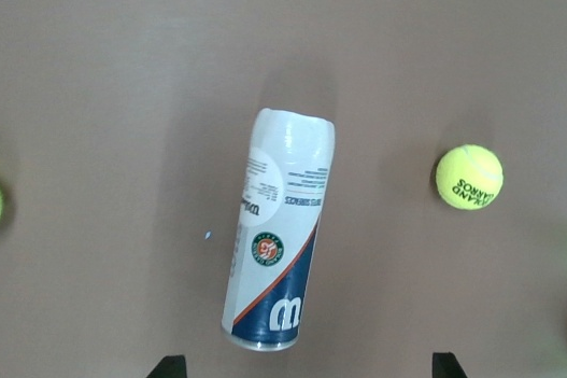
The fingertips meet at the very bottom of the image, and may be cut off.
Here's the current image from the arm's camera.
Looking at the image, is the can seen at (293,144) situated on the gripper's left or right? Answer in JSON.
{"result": "left"}
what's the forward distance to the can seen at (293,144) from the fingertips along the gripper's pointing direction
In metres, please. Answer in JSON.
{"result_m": 0.194}
